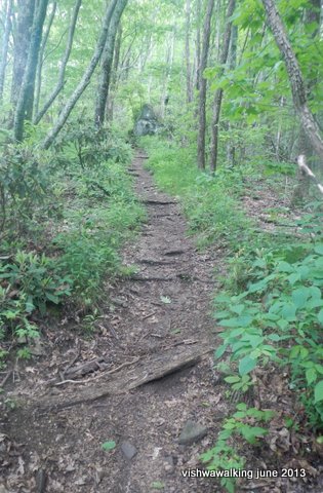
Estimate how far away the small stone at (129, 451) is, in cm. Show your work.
Endpoints: (121, 443), (134, 456)
Physical size ≈ 16.0 cm
Size in the image = √((134 - 121)² + (456 - 443)²) = 18 px
Focal length ≈ 360 px
Depth = focal length · physical size / size in the image = 360 · 16.0 / 18 = 320.0 cm
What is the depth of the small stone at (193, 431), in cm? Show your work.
Endpoints: (180, 433), (207, 433)
Physical size ≈ 23.2 cm
Size in the image = 207 - 180 = 27 px
Depth = focal length · physical size / size in the image = 360 · 23.2 / 27 = 309.3 cm
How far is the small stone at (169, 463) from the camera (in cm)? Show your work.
Endpoints: (167, 456), (170, 473)
Physical size ≈ 14.1 cm
Size in the image = √((170 - 167)² + (473 - 456)²) = 17 px
Depth = focal length · physical size / size in the image = 360 · 14.1 / 17 = 298.6 cm
